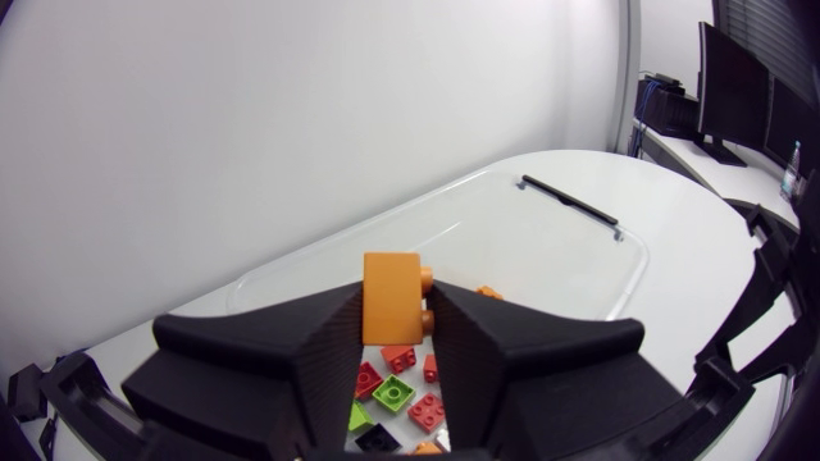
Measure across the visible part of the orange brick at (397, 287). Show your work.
Real size ~ 3.3 cm
Endpoints: (397, 252), (397, 346)
Apparent size = 346 - 252 = 94 px
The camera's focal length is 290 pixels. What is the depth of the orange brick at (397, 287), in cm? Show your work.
Depth = focal length * real size / apparent size = 290 * 3.3 / 94 = 10.2 cm
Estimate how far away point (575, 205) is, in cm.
21.7
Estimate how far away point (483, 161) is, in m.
0.696
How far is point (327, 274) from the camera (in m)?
0.439
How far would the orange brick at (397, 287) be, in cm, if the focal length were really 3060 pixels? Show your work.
Depth = focal length * real size / apparent size = 3060 * 3.3 / 94 = 107.4 cm
